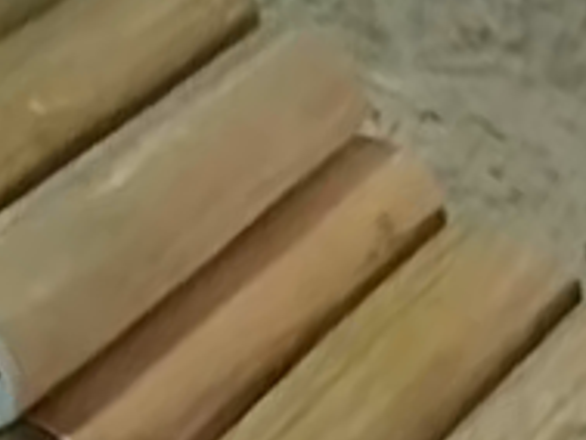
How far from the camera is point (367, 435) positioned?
524 millimetres

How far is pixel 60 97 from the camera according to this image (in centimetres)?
55.2

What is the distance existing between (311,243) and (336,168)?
0.035 m

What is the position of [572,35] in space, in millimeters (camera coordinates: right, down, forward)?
(149, -99, 937)

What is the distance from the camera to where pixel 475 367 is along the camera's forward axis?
0.552 metres

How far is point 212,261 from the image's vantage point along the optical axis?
21.55 inches

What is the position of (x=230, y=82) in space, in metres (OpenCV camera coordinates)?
(-0.020, -0.045, 0.560)

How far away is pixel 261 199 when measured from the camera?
0.559 m

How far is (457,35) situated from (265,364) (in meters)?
0.414

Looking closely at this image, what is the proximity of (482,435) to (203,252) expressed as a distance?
10.3cm

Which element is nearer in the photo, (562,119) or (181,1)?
(181,1)

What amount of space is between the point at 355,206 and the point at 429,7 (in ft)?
1.242

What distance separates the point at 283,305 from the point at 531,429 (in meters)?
0.093

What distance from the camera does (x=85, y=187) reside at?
1.690ft

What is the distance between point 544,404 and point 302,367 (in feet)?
0.252

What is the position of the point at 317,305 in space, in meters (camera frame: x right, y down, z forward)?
(0.008, 0.028, 0.568)

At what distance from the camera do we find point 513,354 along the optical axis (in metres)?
0.559

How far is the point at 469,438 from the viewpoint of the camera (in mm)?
514

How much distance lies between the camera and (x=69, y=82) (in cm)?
55.6
